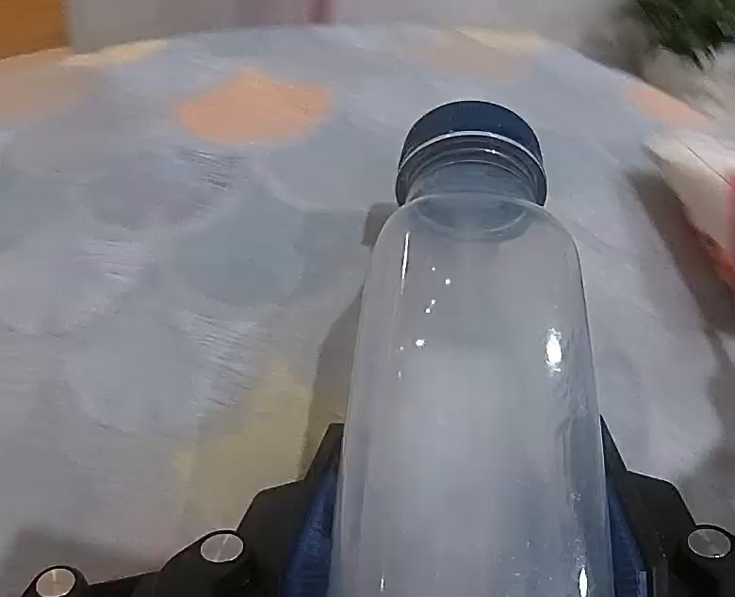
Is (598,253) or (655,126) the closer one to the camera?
(598,253)

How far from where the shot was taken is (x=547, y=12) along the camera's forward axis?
1616mm

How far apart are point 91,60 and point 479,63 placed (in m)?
0.17

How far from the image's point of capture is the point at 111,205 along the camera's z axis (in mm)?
178

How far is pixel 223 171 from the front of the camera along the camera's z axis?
0.624 ft

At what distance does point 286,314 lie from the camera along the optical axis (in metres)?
0.16

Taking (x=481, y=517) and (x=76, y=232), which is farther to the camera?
(x=76, y=232)

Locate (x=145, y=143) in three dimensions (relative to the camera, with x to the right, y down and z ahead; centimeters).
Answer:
(-8.2, -5.5, 19.5)

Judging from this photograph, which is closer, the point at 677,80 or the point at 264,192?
the point at 264,192

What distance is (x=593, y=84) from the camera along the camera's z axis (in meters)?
0.24

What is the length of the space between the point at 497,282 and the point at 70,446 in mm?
109

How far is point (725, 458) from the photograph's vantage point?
0.14 m

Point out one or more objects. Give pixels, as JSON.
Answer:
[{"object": "clear plastic bottle", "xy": [469, 479]}]

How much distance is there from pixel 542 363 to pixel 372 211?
3.93 inches

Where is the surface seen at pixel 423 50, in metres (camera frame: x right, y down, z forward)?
(0.022, -0.111, 0.244)

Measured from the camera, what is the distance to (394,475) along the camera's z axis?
0.290ft

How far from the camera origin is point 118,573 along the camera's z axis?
0.365 ft

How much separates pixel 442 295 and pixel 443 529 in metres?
0.05
